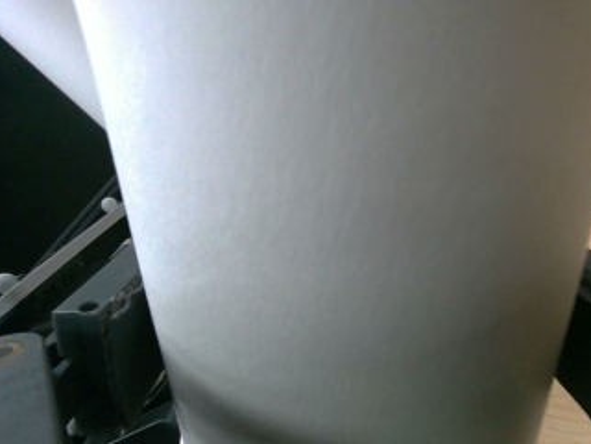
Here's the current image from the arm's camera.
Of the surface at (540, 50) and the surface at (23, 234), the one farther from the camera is the surface at (23, 234).
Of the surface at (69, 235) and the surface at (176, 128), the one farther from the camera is the surface at (69, 235).
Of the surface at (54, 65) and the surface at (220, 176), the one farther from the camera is the surface at (54, 65).
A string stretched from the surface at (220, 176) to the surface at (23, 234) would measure 138.9 centimeters.
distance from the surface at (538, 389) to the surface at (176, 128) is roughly 6.8 centimeters
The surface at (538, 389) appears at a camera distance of 6.4 centimeters.
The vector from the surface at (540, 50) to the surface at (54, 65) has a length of 22.4 centimeters.
